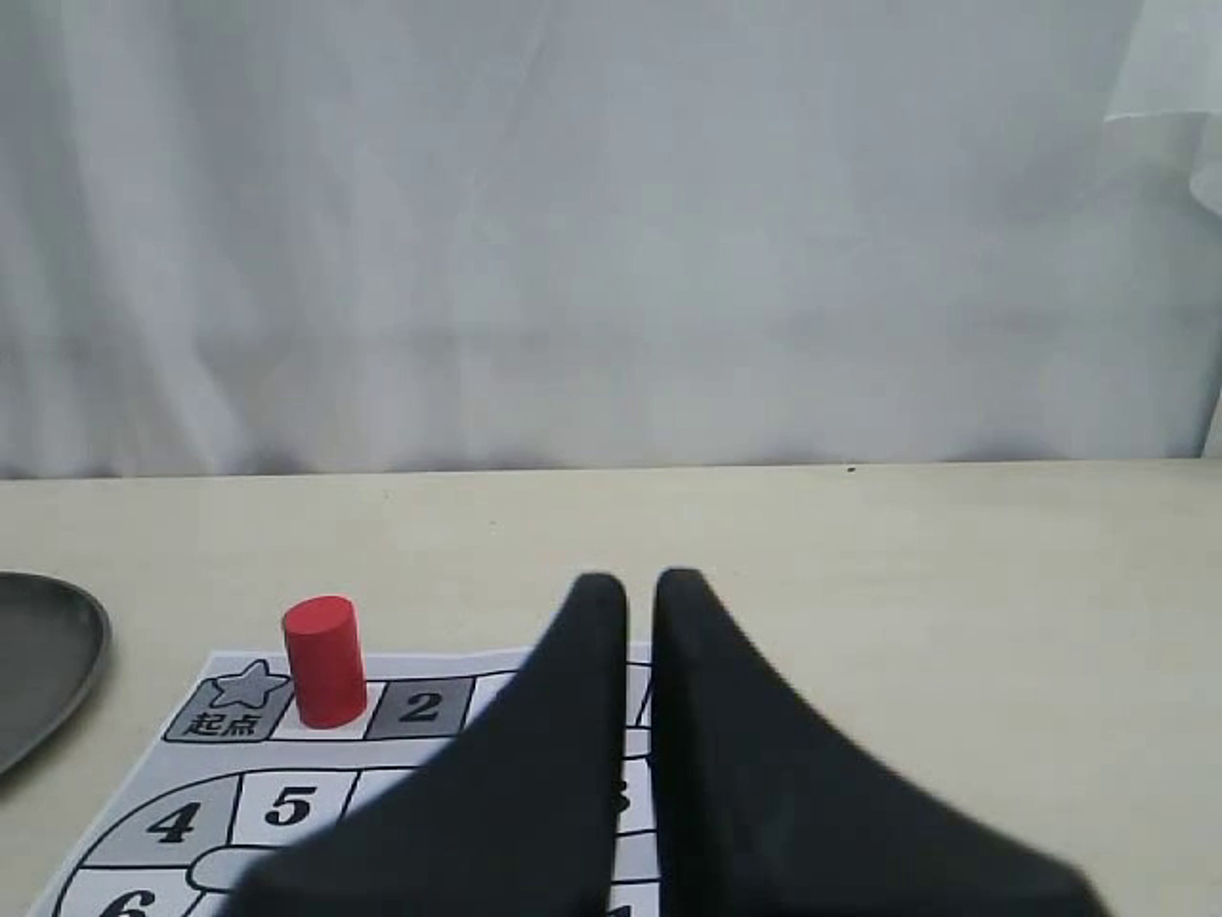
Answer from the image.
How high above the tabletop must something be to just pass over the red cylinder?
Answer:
5.3 centimetres
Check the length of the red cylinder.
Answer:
6.4 centimetres
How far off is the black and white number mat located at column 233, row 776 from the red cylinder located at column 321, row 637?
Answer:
7.1 centimetres
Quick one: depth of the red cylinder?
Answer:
45.4 centimetres
